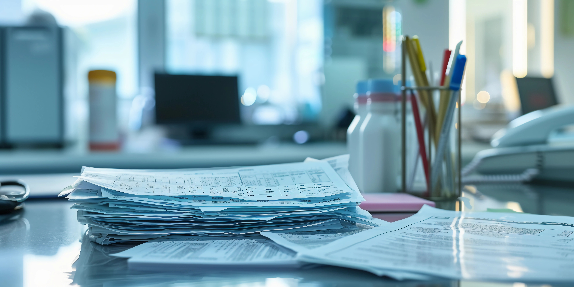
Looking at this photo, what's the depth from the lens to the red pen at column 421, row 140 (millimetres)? It's 588 mm away.
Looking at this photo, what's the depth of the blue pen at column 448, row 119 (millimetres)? It's 567 mm away.
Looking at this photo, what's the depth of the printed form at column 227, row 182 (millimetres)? It's 484 mm away.
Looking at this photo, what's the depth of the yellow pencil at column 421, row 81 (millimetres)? It's 594 mm away.
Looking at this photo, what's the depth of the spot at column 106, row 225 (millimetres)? It's 415 mm away.
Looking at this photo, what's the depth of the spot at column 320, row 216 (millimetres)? It's 443 mm away.
